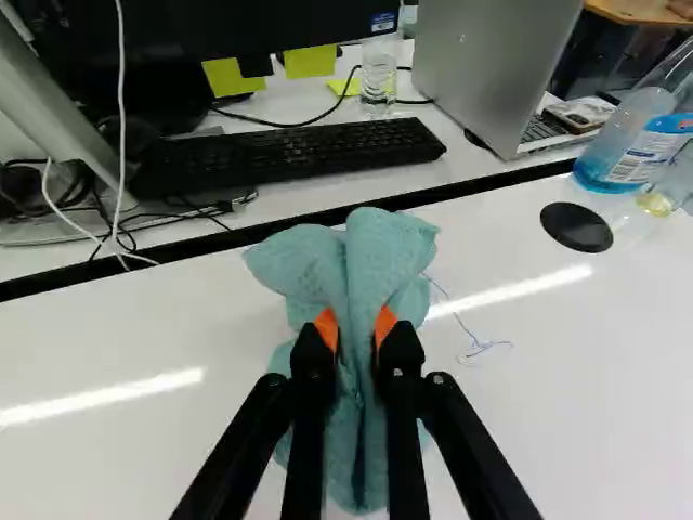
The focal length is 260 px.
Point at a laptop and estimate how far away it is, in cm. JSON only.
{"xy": [487, 54], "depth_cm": 36.5}
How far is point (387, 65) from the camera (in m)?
0.42
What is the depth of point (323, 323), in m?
0.13
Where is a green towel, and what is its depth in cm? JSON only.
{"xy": [357, 270], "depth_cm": 13.5}
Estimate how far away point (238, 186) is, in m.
0.36
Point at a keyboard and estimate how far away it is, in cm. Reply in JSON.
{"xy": [208, 163], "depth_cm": 35.7}
